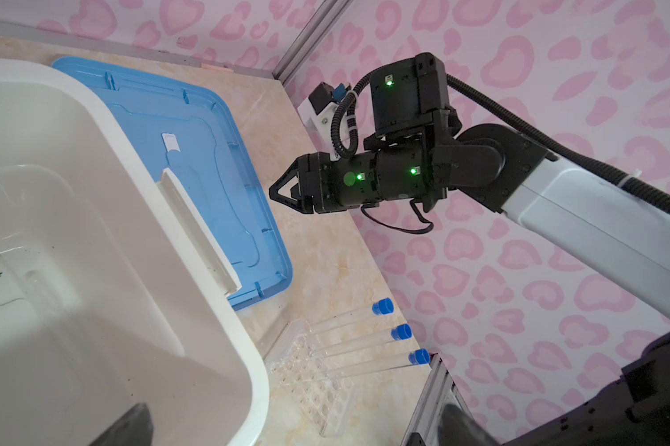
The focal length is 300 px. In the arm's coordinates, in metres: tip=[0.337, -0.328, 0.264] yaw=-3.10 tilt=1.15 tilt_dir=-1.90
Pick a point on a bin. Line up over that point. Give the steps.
Bin: at (15, 192)
Spot straight below the gripper: (104, 439)
Gap right in the picture ≈ -0.117 m
Gap up in the picture ≈ 0.144 m
Picture right, in the arm's axes = (cos(yaw), sin(yaw)) = (cos(-3.10), sin(-3.10)) = (-0.999, -0.042)
Picture up, in the arm's axes = (-sin(yaw), cos(yaw)) = (0.042, -0.999)
Move = gap right * picture right + gap up * picture up = -0.117 * (-0.999, -0.042) + 0.144 * (0.042, -0.999) = (0.123, -0.139) m
New position = tip + move = (0.337, -0.328) + (0.123, -0.139) = (0.460, -0.467) m
Distance to move = sqrt(0.123^2 + (-0.139)^2) = 0.186 m
Lined up before moving (within 0.02 m)? 0.186 >= 0.02, so no
